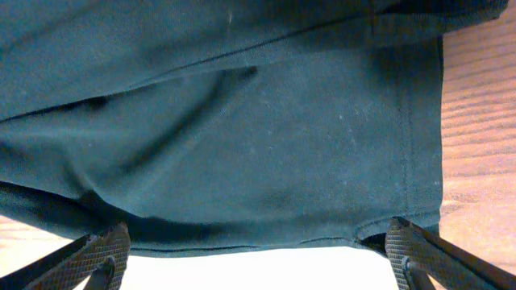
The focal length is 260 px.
> If the hand keeps moving straight where it points, how far until the fingertips are level with the dark fabric seen at (222, 123) (mm)?
74mm.
> Lateral offset direction of the dark fabric seen at (222, 123) relative to the TCP: left or right?
Left.
> Say whether I should move up or down, in my camera's view, to point at the dark fabric seen at (222, 123).
Up.
